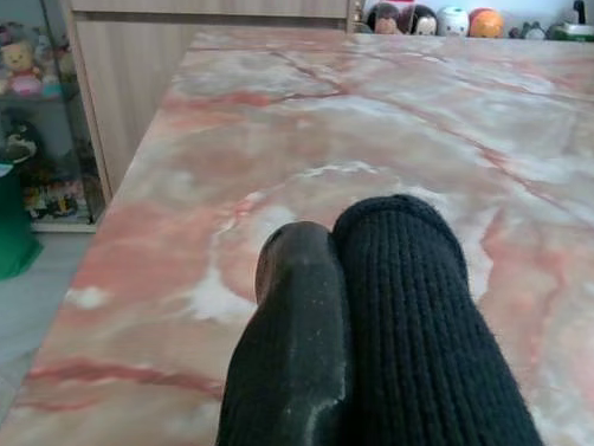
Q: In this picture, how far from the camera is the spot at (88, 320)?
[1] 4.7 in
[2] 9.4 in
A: 2
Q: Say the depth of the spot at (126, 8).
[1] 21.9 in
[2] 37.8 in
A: 2
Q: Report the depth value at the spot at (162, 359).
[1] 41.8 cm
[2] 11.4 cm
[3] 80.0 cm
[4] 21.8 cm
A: 4
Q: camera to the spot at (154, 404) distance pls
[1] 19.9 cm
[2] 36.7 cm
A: 1
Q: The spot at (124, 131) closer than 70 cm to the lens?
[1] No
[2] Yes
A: 1
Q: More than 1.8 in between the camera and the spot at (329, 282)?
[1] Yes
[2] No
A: 1
